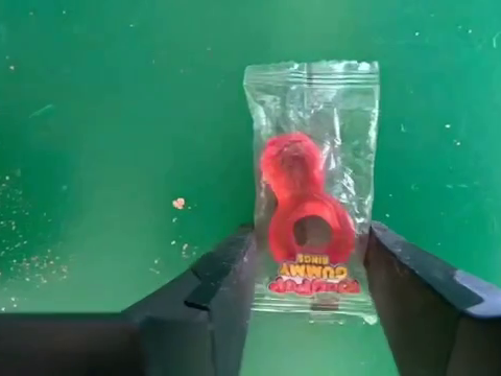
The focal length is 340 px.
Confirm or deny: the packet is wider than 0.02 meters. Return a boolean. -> true
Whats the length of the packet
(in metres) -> 0.071 meters
